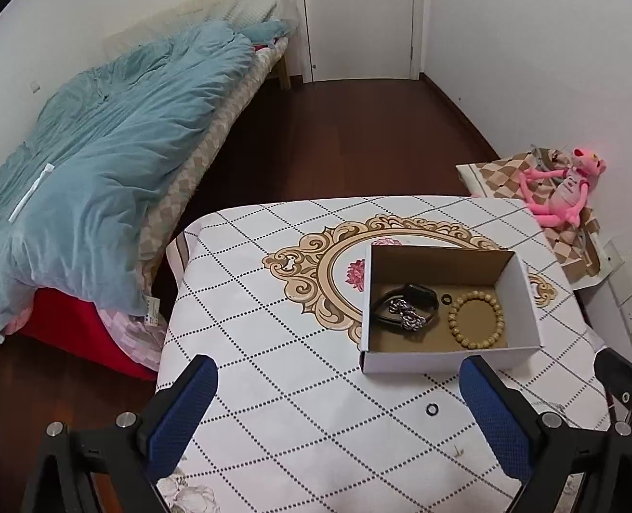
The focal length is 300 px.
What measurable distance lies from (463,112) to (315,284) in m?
1.629

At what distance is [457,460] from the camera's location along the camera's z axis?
220 mm

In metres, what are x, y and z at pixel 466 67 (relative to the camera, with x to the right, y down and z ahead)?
(0.813, -1.081, 1.256)

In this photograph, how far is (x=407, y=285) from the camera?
0.321 metres

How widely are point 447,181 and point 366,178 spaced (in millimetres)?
358

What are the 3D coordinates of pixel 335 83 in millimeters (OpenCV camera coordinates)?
(134, -1347, 2025)

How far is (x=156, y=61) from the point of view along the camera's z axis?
4.127 ft

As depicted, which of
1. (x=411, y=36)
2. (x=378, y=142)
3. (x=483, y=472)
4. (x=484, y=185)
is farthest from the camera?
(x=411, y=36)

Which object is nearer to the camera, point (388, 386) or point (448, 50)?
point (388, 386)

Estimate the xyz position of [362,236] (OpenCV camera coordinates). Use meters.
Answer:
(0.066, -0.029, 0.417)

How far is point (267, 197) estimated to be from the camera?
1.198m

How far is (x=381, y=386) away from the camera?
0.931ft

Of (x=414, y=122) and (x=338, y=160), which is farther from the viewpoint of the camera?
(x=414, y=122)

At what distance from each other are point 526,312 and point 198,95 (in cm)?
83.3

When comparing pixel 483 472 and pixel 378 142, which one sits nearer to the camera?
pixel 483 472

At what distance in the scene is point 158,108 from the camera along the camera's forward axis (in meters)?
0.577

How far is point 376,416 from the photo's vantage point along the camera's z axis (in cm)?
26.5

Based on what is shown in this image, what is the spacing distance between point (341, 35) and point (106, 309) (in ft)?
7.500

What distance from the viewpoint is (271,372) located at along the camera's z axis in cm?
30.7

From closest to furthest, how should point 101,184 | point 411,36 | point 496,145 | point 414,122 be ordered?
point 101,184
point 496,145
point 414,122
point 411,36

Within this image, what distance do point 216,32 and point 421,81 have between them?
5.399 feet

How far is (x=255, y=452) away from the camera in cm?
25.2
